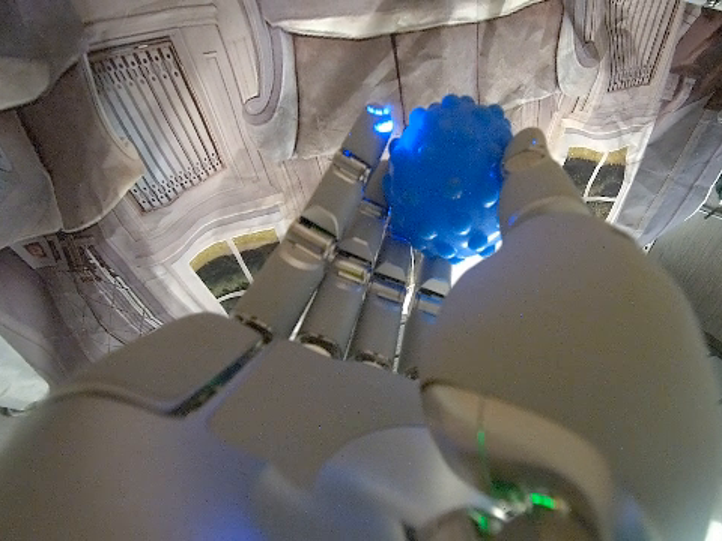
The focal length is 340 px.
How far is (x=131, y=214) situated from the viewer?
1.777ft

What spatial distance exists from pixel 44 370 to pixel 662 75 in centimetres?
137.3

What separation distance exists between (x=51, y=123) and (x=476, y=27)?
0.637 metres

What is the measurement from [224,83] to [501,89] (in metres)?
0.482

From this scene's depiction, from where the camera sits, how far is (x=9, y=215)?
1.888 ft

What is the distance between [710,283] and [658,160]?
4.201 feet

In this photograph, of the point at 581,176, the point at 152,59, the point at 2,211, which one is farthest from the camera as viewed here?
the point at 581,176

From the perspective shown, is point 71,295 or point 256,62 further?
point 71,295

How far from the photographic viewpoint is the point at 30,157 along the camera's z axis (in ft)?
1.782

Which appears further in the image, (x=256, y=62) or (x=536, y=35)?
(x=536, y=35)

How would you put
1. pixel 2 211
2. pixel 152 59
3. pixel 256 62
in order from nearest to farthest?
pixel 152 59 → pixel 256 62 → pixel 2 211

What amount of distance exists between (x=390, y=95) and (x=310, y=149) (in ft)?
0.508

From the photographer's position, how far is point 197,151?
53.4 cm

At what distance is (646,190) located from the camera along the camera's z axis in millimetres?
864

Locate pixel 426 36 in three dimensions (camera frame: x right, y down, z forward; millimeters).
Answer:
(105, -336, 526)

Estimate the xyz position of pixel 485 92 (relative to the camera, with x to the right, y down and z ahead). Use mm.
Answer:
(238, -312, 624)

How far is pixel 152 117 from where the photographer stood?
1.574 ft

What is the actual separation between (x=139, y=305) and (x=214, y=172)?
26.4cm

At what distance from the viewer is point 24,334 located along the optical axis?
26.60 inches

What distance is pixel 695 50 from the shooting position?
70.0 cm

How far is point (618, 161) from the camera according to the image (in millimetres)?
759

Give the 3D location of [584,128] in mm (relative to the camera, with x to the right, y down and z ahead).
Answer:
(498, -292, 703)

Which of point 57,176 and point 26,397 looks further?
point 26,397
